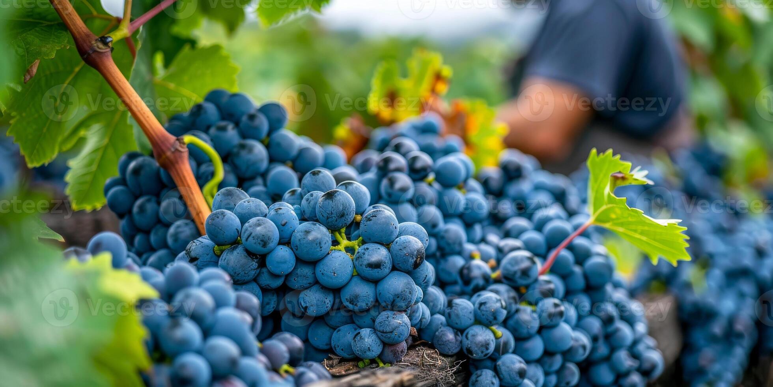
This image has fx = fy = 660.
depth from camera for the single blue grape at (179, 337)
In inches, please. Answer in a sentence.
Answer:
From where the picture was taken, the single blue grape at (179, 337) is about 8.6in away.
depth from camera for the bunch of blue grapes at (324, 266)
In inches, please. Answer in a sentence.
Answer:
From where the picture was taken, the bunch of blue grapes at (324, 266) is about 10.4in away.
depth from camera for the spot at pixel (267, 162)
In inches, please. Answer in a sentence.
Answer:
From where the picture was taken, the spot at pixel (267, 162) is about 12.7in away.
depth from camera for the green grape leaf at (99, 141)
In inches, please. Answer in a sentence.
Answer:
From where the picture was taken, the green grape leaf at (99, 141) is about 14.2in away.
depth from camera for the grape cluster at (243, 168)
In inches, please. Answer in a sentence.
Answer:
From where the picture was taken, the grape cluster at (243, 168) is about 12.5in away.
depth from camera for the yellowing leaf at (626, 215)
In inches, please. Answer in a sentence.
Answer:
From where the picture was taken, the yellowing leaf at (626, 215) is about 12.8in away.
